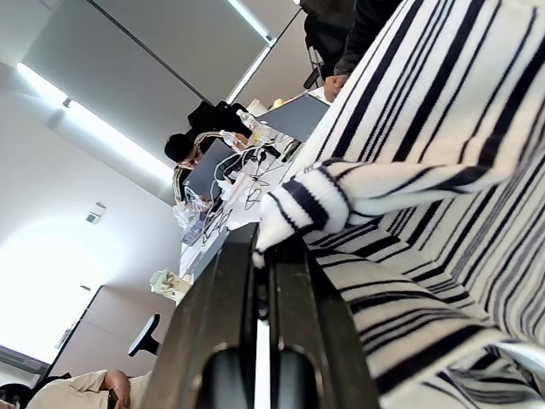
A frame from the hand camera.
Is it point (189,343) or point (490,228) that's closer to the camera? point (189,343)
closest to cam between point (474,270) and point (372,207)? point (372,207)
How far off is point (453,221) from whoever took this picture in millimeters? 101 mm
